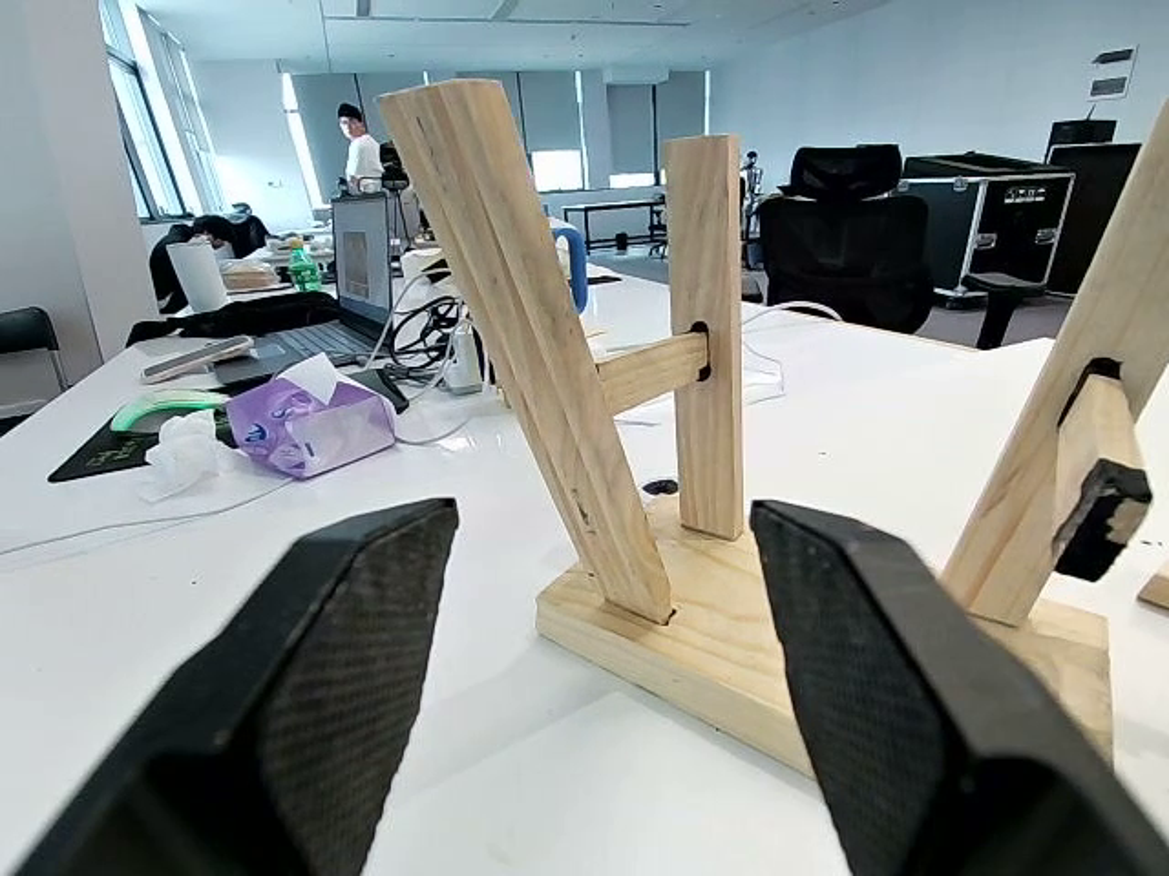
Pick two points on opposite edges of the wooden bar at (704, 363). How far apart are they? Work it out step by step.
True span ≈ 20.7 cm
Endpoints: (702, 137), (707, 531)
Span in pixels = sqrt((707 - 702)^2 + (531 - 137)^2) = 394 px
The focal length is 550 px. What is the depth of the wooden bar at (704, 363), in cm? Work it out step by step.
Distance = focal length * true span / span in pixels = 550 * 20.7 / 394 = 28.9 cm
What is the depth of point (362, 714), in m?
0.07
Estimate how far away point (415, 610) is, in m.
0.08
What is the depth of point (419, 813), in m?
0.22
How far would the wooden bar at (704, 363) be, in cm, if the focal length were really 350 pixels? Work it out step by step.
Distance = focal length * true span / span in pixels = 350 * 20.7 / 394 = 18.4 cm
